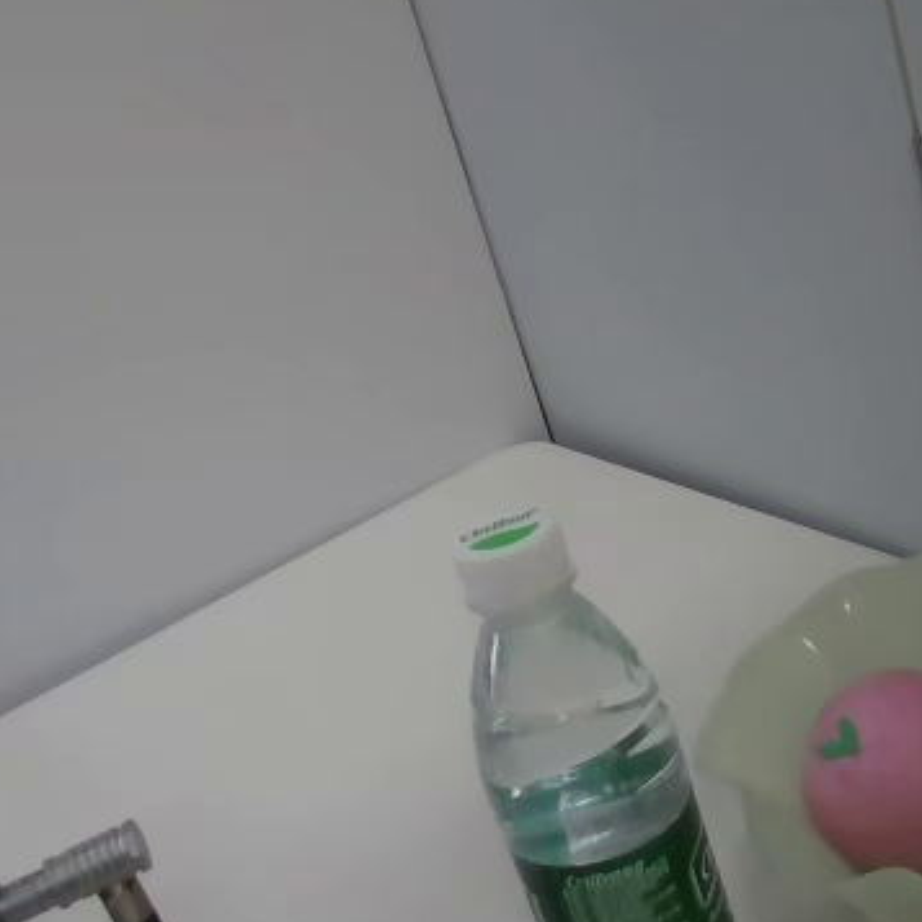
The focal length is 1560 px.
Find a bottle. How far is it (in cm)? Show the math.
Location: (574, 734)
Edge pixels: (496, 815), (684, 756)
Span in the image = sqrt((684 - 496)^2 + (815 - 756)^2) = 197 px
Physical span: about 5.8 cm
Distance from the camera = focal length * physical span / span in the image = 1560 * 5.8 / 197 = 45.9 cm
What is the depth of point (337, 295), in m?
0.921
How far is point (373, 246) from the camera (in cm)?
92.5
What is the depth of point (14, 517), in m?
0.862
